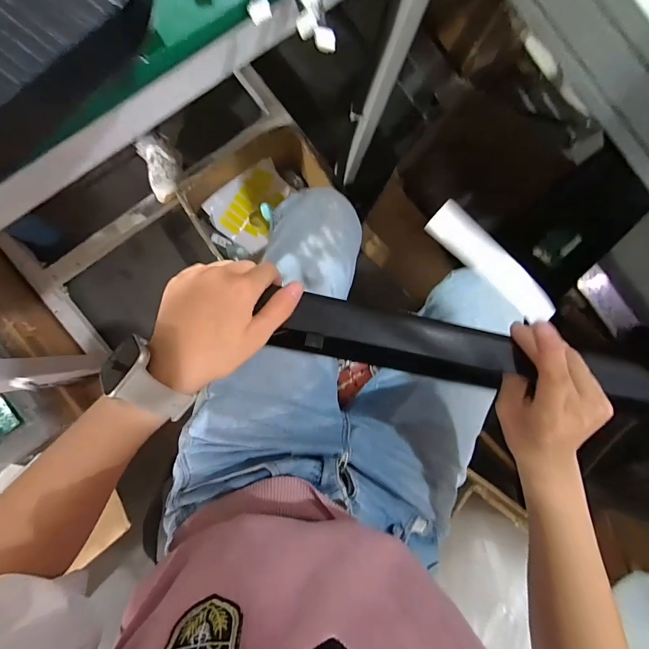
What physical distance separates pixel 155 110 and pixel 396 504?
1.510 ft

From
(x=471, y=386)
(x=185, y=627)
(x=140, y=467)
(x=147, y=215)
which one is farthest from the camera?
(x=147, y=215)

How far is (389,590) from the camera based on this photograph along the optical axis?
10.02 inches

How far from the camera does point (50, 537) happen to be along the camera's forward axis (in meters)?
0.26

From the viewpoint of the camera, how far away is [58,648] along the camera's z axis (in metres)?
0.20

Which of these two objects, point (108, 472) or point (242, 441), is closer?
point (108, 472)

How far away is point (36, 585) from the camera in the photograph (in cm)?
22.2

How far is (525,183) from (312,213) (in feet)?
1.93

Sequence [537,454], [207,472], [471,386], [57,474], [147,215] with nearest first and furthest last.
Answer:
[57,474], [537,454], [207,472], [471,386], [147,215]

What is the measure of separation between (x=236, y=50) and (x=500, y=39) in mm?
986

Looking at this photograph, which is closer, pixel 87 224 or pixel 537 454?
pixel 537 454

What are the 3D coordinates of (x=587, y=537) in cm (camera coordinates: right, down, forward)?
(23.6, 19.1, 32.6)

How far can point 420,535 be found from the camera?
1.346 feet

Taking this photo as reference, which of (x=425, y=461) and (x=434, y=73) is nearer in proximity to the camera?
(x=425, y=461)

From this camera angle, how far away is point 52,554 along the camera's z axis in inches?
10.49

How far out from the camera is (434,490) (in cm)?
44.4

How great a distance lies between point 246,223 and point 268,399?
2.279 feet

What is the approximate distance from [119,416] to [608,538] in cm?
110.4

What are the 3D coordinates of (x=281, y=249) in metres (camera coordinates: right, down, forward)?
(-0.055, -0.096, 0.467)

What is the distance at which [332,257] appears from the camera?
0.47 m

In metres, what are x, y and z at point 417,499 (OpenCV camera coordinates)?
(0.111, 0.209, 0.433)

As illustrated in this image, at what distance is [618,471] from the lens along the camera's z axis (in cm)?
97.0

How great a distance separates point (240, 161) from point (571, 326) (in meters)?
0.98
